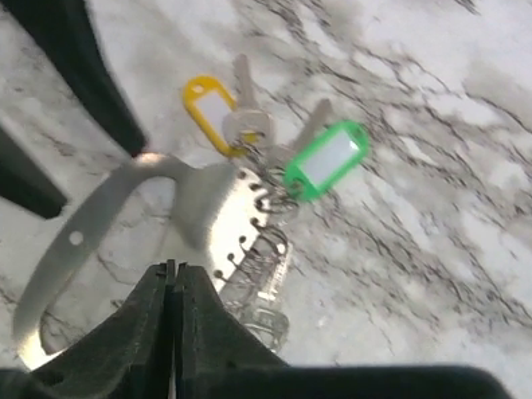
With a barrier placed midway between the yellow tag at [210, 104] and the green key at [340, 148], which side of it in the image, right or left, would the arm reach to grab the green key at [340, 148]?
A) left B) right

B) right

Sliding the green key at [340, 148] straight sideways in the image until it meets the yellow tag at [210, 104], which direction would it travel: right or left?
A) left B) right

A) left

